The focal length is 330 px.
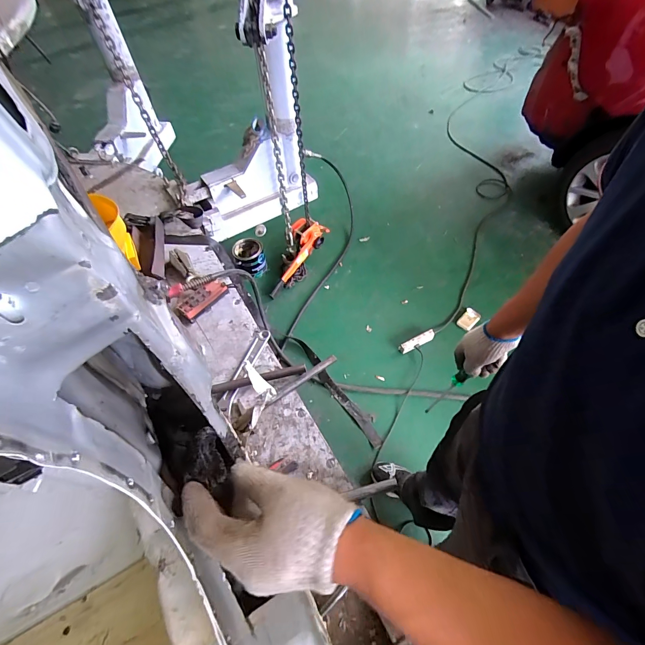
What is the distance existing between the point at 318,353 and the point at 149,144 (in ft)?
4.661

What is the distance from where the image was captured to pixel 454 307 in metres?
1.669

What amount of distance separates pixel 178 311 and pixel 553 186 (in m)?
2.094

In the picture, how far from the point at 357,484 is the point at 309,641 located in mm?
972

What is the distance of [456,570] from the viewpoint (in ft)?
0.870

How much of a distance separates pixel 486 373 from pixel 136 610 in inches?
26.83

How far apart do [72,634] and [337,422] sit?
1.060 meters

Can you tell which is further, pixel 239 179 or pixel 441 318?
pixel 441 318

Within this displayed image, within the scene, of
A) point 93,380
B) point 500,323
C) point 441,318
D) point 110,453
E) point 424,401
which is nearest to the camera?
point 110,453

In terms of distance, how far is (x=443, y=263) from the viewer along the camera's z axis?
5.986 feet

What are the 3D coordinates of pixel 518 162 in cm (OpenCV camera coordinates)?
(132.8, -108.4, 226.8)

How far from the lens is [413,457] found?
49.44 inches

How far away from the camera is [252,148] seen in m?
1.413

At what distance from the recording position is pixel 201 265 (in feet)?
3.929

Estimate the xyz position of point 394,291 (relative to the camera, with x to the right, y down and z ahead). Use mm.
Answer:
(371, -158, 1713)

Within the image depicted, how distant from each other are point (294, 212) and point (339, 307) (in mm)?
538

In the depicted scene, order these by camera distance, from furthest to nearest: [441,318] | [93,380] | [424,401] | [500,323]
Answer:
[441,318], [424,401], [500,323], [93,380]

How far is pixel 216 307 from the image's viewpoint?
109.4cm

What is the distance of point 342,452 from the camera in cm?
130.5

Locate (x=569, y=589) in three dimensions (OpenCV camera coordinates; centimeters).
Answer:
(19.2, 20.7, 25.9)

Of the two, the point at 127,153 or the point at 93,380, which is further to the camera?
the point at 127,153

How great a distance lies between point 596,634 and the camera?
23.1 cm

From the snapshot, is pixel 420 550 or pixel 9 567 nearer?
pixel 420 550
